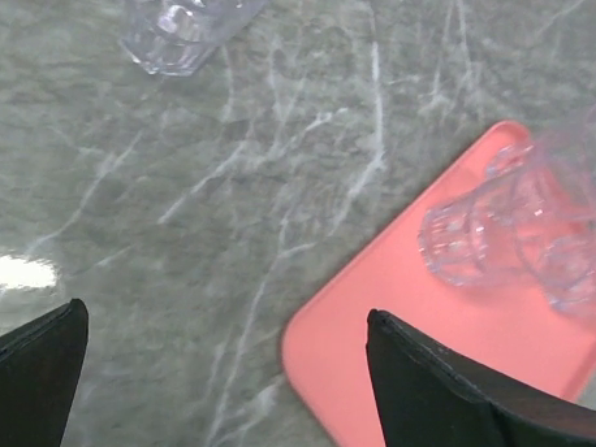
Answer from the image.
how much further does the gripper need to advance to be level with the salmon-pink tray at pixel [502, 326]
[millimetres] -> 139 mm
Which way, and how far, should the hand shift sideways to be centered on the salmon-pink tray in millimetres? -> Right: 213 mm
